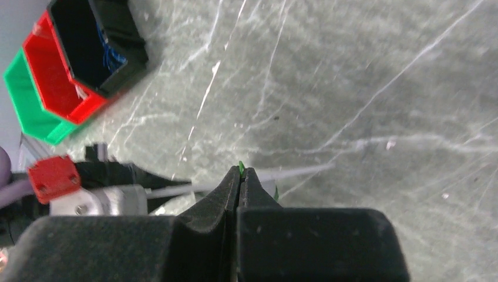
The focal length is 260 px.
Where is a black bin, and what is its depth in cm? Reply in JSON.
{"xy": [106, 71], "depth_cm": 48.3}
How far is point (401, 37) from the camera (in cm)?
27.3
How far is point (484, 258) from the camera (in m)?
0.264
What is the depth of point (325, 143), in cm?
32.7
